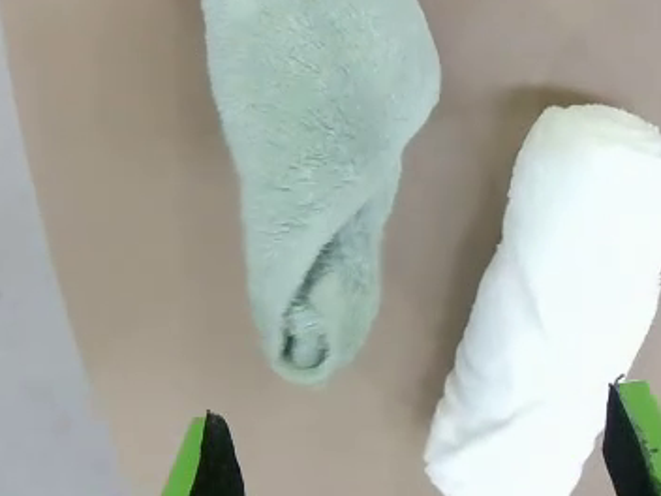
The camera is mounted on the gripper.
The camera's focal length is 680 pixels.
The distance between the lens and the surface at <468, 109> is 324 millimetres.
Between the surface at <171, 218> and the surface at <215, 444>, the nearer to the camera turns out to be the surface at <215, 444>.
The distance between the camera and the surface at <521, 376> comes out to 300 millimetres.
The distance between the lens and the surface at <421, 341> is 378 millimetres.
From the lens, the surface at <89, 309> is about 381 millimetres away.
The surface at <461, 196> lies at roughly 342 millimetres from the camera.
